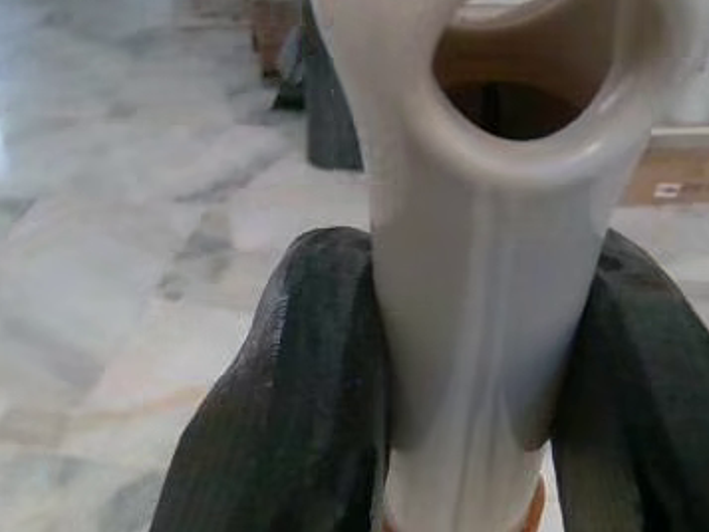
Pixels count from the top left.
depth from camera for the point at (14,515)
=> 998 millimeters
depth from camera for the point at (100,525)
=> 990 millimeters
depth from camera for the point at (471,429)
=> 85 millimeters
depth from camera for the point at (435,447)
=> 89 millimeters
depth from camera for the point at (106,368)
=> 1187 millimeters
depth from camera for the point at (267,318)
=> 83 millimeters
